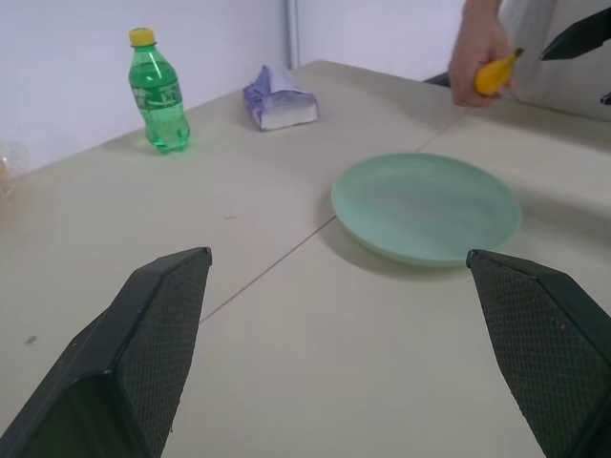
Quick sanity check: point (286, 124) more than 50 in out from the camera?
No.

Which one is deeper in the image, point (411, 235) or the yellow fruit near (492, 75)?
The yellow fruit near (492, 75).

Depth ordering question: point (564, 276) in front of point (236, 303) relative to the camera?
Yes.

